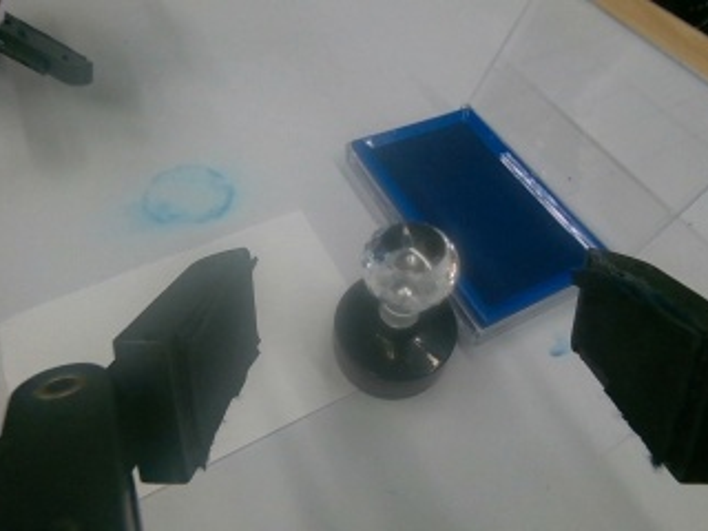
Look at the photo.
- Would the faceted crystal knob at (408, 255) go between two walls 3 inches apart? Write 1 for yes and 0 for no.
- 1
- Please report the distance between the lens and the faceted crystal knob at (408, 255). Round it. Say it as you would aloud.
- six inches
